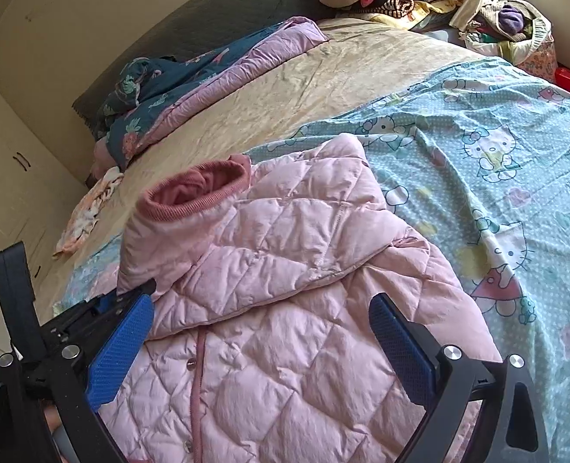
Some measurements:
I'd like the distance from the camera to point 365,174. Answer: 28.5 cm
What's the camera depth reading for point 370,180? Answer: 28.0 cm
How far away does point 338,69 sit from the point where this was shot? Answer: 65.9 cm
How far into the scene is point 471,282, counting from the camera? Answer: 19.9 cm
